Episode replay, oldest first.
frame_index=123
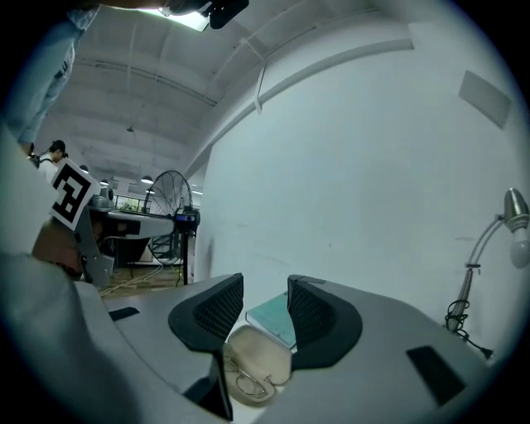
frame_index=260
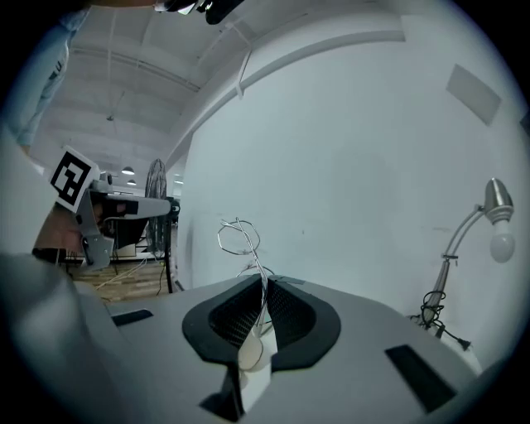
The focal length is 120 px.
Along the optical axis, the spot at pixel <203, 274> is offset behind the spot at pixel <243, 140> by 0.180 metres.
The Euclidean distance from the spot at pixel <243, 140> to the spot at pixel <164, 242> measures 0.966 metres.
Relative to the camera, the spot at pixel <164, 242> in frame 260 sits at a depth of 0.838 metres.
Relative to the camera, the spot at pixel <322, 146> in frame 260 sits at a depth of 0.417 metres.
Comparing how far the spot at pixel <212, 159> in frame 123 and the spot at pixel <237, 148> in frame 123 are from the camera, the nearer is the spot at pixel <237, 148> in frame 123.
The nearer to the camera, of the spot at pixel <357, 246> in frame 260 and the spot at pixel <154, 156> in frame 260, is the spot at pixel <357, 246> in frame 260.
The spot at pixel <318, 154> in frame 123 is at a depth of 0.494 metres.
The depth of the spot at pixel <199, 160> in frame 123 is 2.061 metres.
